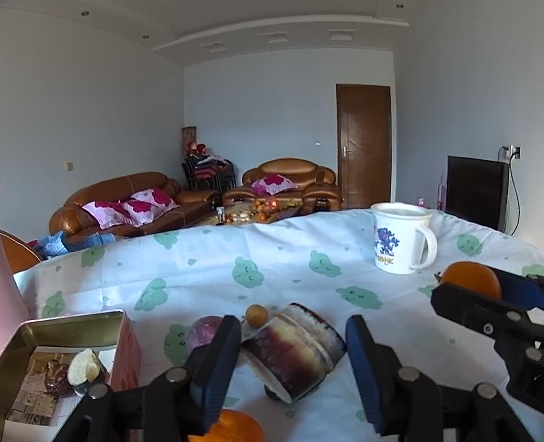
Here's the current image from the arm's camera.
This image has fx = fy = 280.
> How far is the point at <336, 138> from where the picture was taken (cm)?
From the viewpoint of this photo, the point at <336, 138> is 412.7 centimetres away.
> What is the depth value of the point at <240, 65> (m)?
The depth of the point at <240, 65> is 4.116 metres.
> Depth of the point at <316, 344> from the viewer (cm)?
Seen from the camera, the point at <316, 344> lies at a depth of 9.8 centimetres.
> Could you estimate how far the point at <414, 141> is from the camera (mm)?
From where the picture was taken, the point at <414, 141> is about 3146 millimetres away.
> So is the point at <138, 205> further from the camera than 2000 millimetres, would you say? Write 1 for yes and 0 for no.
1
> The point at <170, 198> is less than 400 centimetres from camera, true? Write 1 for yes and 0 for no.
1
